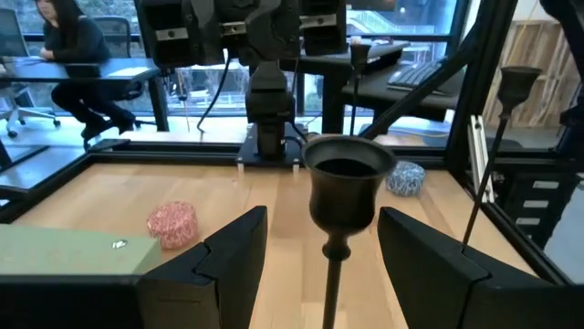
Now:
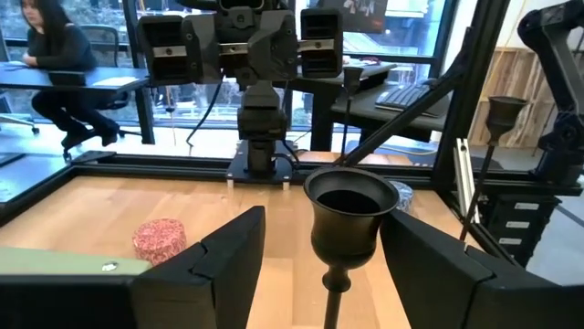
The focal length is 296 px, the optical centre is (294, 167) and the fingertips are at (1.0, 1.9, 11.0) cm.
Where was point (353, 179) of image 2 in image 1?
[351, 147]
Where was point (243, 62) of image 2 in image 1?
[244, 41]
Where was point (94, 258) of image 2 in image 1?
[109, 237]
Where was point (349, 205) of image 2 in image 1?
[346, 171]
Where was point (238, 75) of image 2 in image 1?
[242, 56]
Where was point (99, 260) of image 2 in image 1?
[110, 236]
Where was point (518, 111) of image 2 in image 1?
[541, 86]
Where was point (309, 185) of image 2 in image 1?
[306, 153]
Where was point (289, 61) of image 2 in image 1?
[291, 39]
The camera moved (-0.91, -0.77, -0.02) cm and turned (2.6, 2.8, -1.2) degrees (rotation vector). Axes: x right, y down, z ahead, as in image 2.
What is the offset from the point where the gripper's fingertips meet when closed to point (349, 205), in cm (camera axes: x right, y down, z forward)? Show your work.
Same point in image 1: (346, 171)
Lens distortion: small
Corrected for the turn = (346, 171) rotated by (-2.6, -2.8, 1.2) degrees = (331, 185)
Parallax in y = 185 − 205 = -20 px
Pixels from centre = 185 − 167 = 18 px
Depth = (focal length × move down − pixels from centre × move ahead) / parallax = (296 × (-0.77) − 18 × (-0.02)) / (-20) = (-227.92 − (-0.36)) / (-20) = -227.56 / (-20) = 11.4 cm
Right of the camera = (x − centre x) × depth / focal length = (349 − 294) × 11.4 / 296 = 2.1 cm
Down from the camera = (y − centre y) × depth / focal length = (205 − 167) × 11.4 / 296 = 1.5 cm
From the fingertips = (right, down, depth) − fingertips = (2.1, 1.5, 11.4) − (1.0, 1.9, 11.0) = (1.1, -0.4, 0.4) cm
Between the fingers? maybe
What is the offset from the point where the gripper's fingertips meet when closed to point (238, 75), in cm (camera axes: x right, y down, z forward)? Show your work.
Same point in image 1: (242, 56)
Lens distortion: small
Corrected for the turn = (242, 56) rotated by (-2.6, -2.8, 1.2) degrees = (230, 69)
Parallax in x = 230 − 238 = -8 px, too small to triangulate
Depth by eye ≈ 29.0 cm
Right of the camera = (x − centre x) × depth / focal length = (238 − 294) × 29.0 / 296 = -5.5 cm
Down from the camera = (y − centre y) × depth / focal length = (75 − 167) × 29.0 / 296 = -9.0 cm
From the fingertips = (right, down, depth) − fingertips = (-5.5, -9.0, 29.0) − (1.0, 1.9, 11.0) = (-6.5, -10.9, 18.0) cm
Between the fingers? no
